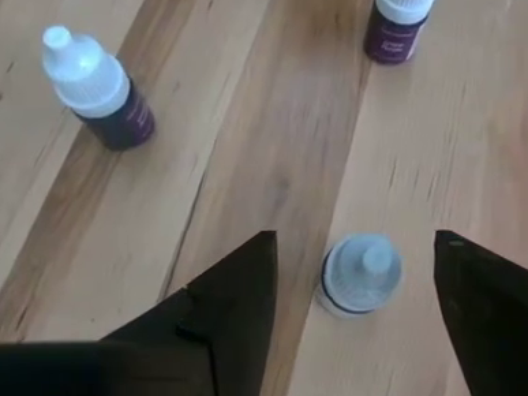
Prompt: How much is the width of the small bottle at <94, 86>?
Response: Just about 17 millimetres.

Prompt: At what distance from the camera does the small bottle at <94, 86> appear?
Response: That's 111 millimetres.

